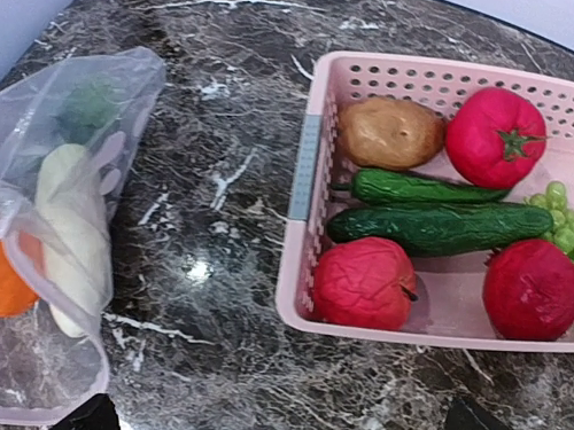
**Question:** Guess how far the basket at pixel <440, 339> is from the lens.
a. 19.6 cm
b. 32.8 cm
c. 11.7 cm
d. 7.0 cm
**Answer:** a.

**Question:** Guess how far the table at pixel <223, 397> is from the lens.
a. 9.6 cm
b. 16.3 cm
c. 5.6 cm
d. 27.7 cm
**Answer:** d.

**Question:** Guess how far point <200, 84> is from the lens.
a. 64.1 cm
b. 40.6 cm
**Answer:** b.

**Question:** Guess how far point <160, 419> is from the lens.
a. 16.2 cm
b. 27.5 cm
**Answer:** b.

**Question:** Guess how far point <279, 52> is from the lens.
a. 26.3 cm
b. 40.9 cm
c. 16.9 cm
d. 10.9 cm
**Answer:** b.

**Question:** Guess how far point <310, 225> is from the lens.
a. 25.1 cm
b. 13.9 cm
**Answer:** a.

